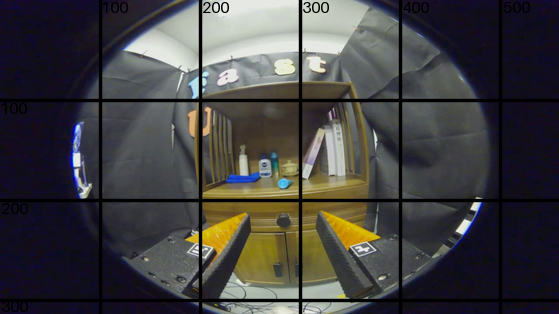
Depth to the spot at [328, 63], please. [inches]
approx. 45.3 inches
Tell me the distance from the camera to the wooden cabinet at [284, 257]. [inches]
approx. 14.5 inches
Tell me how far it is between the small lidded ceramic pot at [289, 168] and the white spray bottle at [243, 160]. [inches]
approx. 9.5 inches
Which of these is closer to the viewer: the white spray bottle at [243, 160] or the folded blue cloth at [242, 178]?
the folded blue cloth
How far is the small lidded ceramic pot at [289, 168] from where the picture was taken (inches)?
approx. 25.9 inches
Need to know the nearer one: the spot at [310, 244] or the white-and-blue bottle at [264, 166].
the spot at [310, 244]
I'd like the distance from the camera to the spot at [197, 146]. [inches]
approx. 15.9 inches
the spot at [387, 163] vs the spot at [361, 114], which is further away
the spot at [387, 163]
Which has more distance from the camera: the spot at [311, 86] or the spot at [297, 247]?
the spot at [311, 86]
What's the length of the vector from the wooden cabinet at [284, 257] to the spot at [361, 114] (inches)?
approx. 24.3 inches
